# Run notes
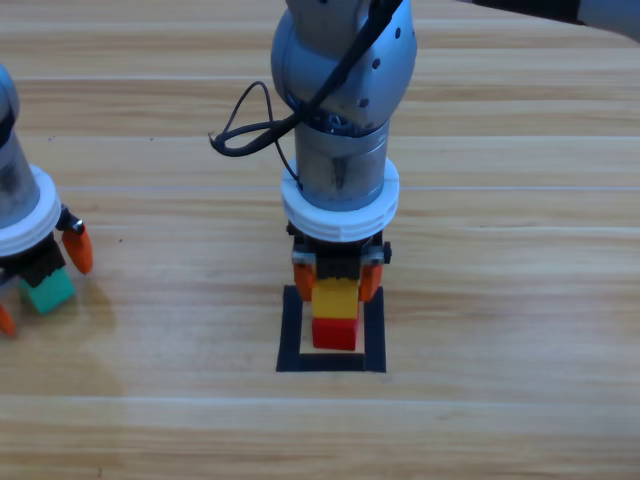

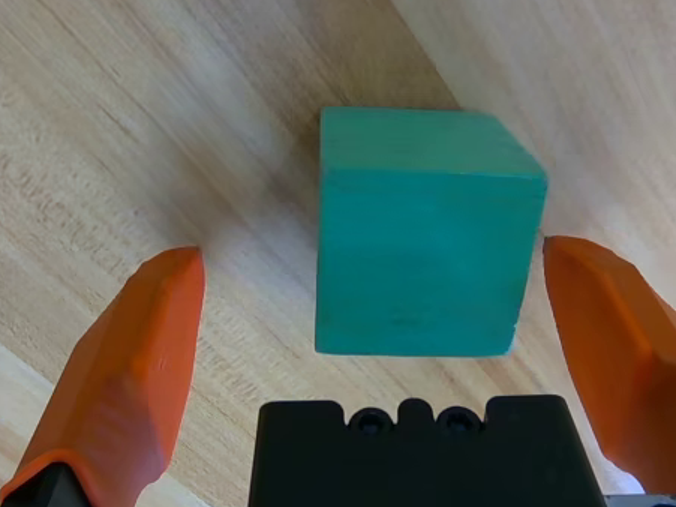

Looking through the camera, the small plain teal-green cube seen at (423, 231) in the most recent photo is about 10.9 cm away.
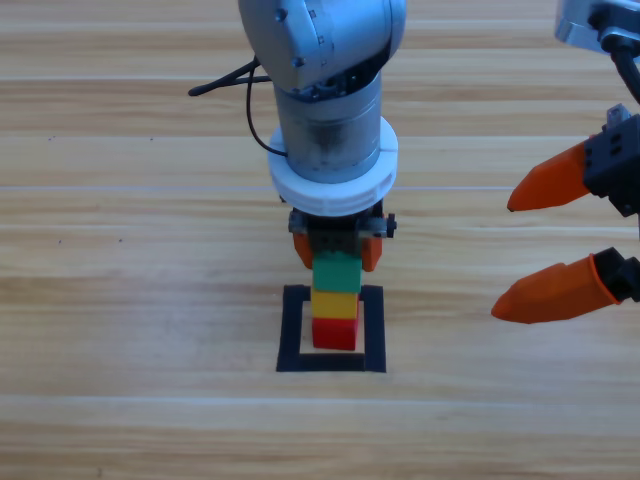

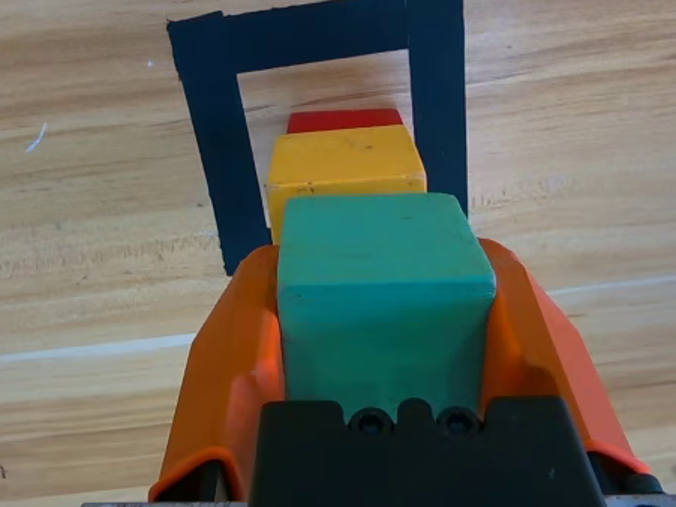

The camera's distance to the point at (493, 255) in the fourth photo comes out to 12.5 cm.
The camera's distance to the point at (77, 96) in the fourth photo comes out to 21.2 cm.
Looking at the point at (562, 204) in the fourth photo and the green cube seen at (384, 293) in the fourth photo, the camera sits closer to the green cube seen at (384, 293) in the fourth photo.
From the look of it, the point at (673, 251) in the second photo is 15.8 cm from the camera.
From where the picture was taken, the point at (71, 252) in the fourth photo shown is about 24.3 cm away.
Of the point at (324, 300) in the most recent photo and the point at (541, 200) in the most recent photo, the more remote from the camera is the point at (541, 200) in the most recent photo.
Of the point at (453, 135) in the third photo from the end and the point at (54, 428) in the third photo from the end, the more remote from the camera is the point at (453, 135) in the third photo from the end.
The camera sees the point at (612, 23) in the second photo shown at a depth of 12.8 cm.
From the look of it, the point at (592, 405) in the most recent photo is 9.2 cm from the camera.
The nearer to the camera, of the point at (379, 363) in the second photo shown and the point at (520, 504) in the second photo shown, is the point at (520, 504) in the second photo shown.
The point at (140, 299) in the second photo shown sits 11.5 cm from the camera.
